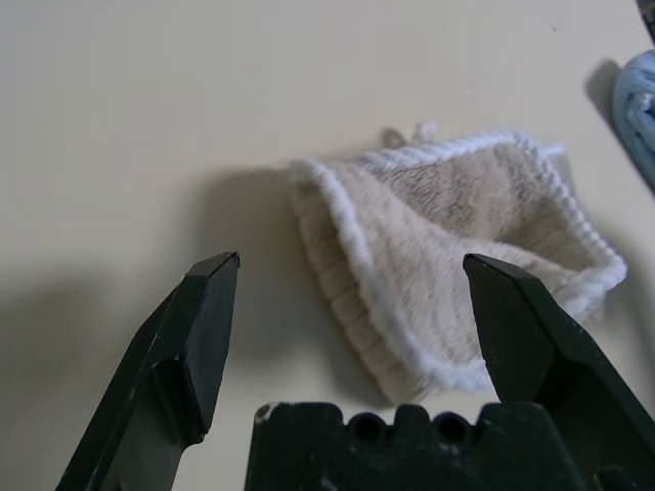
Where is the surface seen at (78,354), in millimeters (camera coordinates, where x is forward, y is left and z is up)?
(139, 86, -37)

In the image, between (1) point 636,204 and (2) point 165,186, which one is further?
(1) point 636,204

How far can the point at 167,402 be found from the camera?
80 millimetres

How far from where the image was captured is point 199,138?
18.2cm

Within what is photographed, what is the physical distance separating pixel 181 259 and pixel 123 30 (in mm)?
108

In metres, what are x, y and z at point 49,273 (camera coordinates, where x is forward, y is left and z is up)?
(0.142, 0.098, -0.009)

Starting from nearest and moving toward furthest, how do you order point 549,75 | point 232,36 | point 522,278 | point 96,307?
point 522,278
point 96,307
point 232,36
point 549,75

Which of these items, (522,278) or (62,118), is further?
(62,118)

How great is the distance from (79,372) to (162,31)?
153mm

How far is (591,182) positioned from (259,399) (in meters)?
0.33

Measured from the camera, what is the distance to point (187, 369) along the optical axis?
0.08 metres

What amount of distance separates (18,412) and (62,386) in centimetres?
1.3

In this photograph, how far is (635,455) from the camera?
6.5 cm

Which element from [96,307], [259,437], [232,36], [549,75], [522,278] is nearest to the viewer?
[259,437]

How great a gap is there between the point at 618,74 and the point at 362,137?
0.35m

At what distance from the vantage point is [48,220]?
146 mm

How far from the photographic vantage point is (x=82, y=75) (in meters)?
0.17

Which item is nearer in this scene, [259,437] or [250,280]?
[259,437]

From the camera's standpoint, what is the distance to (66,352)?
0.14 metres

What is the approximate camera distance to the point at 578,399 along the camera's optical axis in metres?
0.08

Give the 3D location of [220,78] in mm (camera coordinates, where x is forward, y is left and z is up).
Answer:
(197, 52, 83)

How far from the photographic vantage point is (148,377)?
7.4 cm

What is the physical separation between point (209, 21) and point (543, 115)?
270 mm
